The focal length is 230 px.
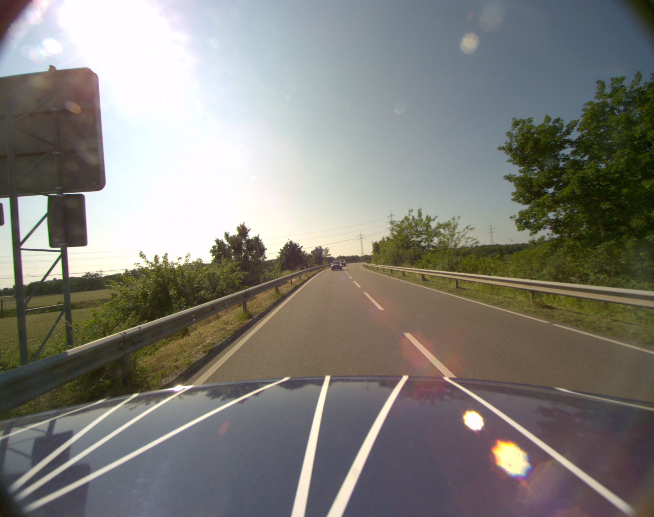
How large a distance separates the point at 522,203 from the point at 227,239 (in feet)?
70.8

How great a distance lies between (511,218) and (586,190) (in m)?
2.79

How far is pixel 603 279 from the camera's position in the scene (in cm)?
782

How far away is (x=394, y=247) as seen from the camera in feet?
94.0

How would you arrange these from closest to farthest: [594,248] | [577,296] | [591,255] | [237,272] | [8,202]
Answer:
[8,202] < [577,296] < [594,248] < [591,255] < [237,272]

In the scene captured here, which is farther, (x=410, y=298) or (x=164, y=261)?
(x=164, y=261)

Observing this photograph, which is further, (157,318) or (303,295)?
(303,295)

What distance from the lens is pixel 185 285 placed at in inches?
409

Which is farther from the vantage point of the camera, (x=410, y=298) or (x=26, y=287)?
(x=410, y=298)

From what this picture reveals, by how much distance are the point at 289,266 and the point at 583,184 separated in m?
35.6

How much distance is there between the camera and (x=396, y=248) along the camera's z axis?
3228 cm

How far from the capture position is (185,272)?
10.4 m

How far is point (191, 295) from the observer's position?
10.2 meters

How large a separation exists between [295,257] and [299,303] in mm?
30398

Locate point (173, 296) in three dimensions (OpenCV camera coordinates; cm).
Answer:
(-767, 175, 1140)

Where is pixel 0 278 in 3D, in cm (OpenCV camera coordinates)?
(-373, 20, 261)

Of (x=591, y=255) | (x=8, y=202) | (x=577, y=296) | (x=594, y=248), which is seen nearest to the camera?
(x=8, y=202)

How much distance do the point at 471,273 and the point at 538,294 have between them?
28.9 ft

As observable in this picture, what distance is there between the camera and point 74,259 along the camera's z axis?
335cm

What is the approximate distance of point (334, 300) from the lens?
373 inches

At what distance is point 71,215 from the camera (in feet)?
10.6

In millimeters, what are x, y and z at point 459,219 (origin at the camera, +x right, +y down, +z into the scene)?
(10598, -3315, 18497)

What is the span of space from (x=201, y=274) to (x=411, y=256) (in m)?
19.4
